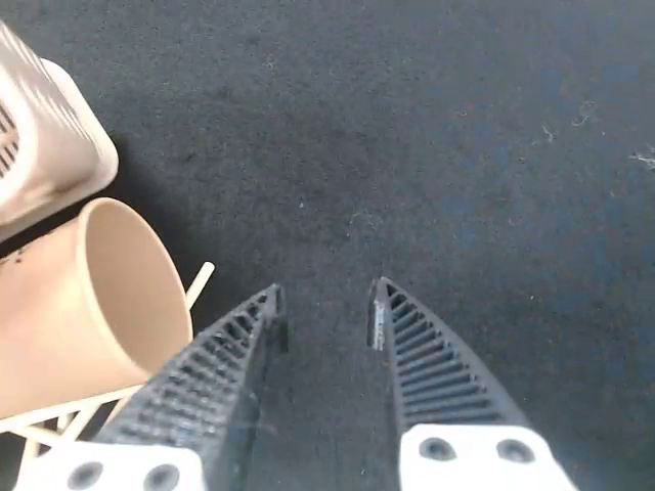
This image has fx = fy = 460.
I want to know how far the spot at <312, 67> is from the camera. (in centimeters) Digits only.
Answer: 27.4
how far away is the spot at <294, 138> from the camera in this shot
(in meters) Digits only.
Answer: 0.256
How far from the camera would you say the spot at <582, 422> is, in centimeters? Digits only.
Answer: 19.5
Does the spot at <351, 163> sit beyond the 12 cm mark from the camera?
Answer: Yes.
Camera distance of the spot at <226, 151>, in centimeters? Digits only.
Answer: 25.4
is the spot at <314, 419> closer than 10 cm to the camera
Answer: No.
